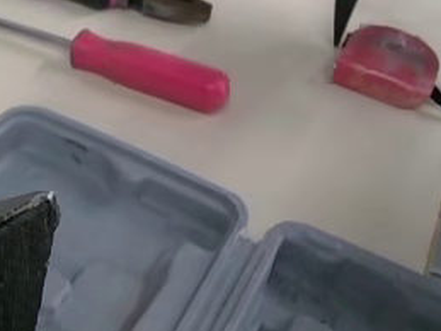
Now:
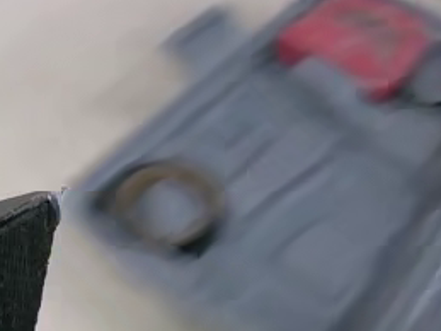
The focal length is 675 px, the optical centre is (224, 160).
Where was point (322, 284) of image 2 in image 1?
out of view
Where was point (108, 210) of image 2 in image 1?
out of view
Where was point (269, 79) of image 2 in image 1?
out of view
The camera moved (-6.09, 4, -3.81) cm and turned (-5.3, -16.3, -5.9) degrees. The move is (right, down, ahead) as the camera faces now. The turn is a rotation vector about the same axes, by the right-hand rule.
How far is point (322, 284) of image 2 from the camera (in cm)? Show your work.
Same point in image 1: out of view, so can't triangulate
Depth ~ 24.4 cm
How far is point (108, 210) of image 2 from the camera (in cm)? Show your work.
Same point in image 1: out of view, so can't triangulate
Depth ~ 25.2 cm
